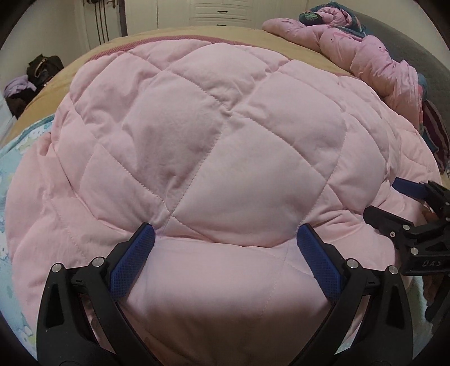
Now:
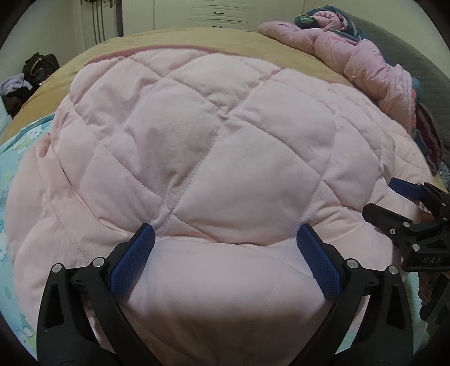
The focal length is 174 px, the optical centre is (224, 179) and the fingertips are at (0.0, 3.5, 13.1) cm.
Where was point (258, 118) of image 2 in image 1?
[263, 115]
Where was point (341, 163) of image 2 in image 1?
[348, 166]
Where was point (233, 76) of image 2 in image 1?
[237, 67]
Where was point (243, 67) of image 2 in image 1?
[249, 58]
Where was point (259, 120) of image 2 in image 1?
[264, 117]
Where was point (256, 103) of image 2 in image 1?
[261, 98]
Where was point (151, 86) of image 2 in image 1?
[150, 79]
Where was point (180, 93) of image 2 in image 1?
[180, 87]
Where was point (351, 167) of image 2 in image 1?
[357, 170]
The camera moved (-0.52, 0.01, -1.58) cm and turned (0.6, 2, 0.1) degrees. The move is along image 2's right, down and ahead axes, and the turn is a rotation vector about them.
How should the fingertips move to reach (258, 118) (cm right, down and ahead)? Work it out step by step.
Same point in image 1: (263, 115)
Lens distortion: small
Without the rotation = (263, 115) rotated by (-0.6, -2, -0.1) degrees = (256, 117)
Parallax in x = 256 - 258 = -2 px, too small to triangulate
Estimated depth: about 11.1 cm
Right of the camera: about 2.3 cm
Down from the camera: about -4.2 cm
From the fingertips = (right, down, depth) - fingertips = (2.3, -4.2, 11.1) - (0.0, 3.5, 13.1) = (2.3, -7.7, -2.0) cm
Would the fingertips close on that exact spot? no
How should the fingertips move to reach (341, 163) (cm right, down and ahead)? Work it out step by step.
Same point in image 1: (348, 166)
Lens distortion: too large to triangulate
Estimated depth: about 11.1 cm
Right of the camera: about 9.0 cm
Down from the camera: about -1.2 cm
From the fingertips = (right, down, depth) - fingertips = (9.0, -1.2, 11.1) - (0.0, 3.5, 13.1) = (9.0, -4.7, -2.0) cm
Would the fingertips close on that exact spot? no
